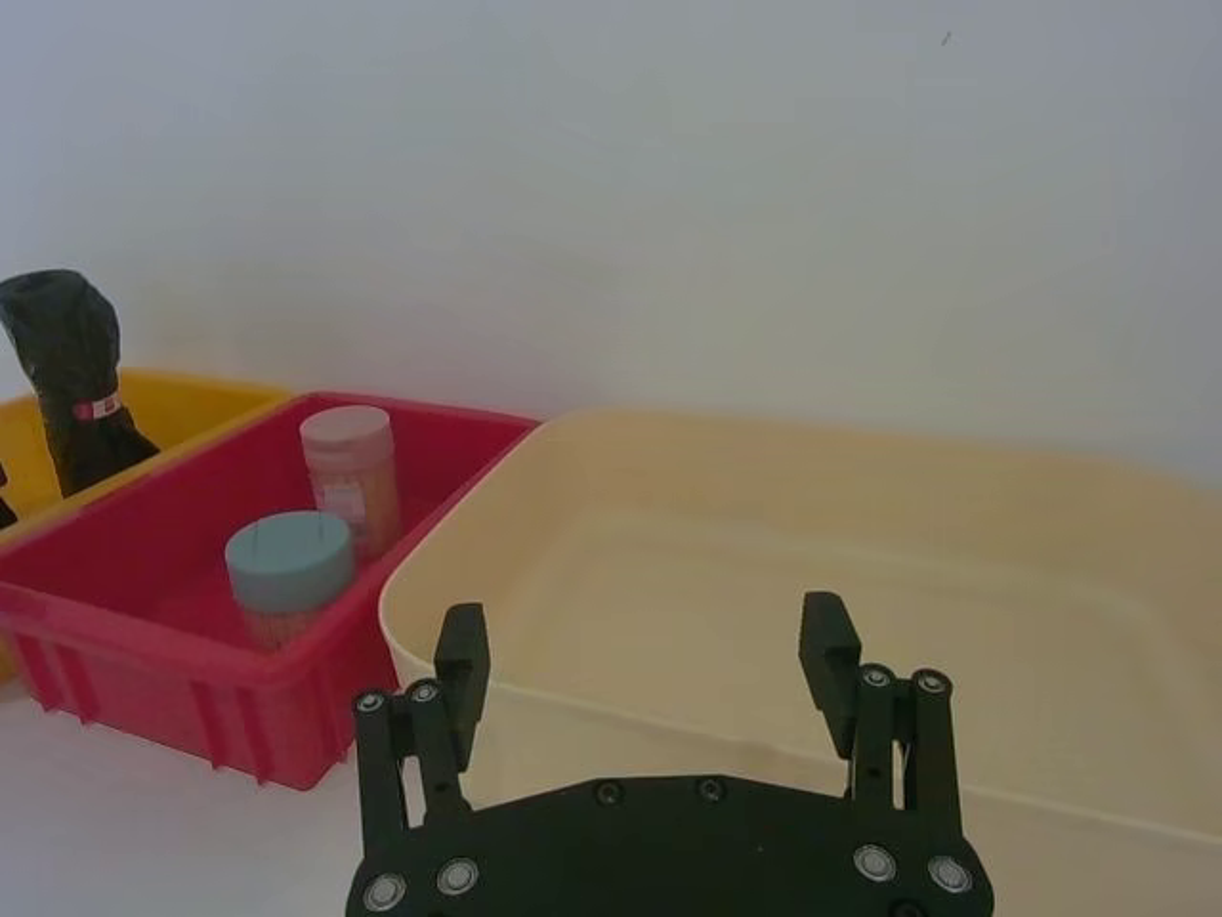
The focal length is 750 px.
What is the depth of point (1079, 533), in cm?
40.8
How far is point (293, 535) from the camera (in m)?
0.32
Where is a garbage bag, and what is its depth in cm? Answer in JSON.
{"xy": [62, 323], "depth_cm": 40.0}
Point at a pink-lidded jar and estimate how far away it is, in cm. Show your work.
Pixel: (346, 440)
Opposite edges: (314, 491), (394, 475)
Size in the image = sqrt((394 - 314)^2 + (491 - 475)^2) = 82 px
Physical size: about 4.5 cm
Depth = focal length * physical size / size in the image = 750 * 4.5 / 82 = 41.2 cm
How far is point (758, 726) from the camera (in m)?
0.34
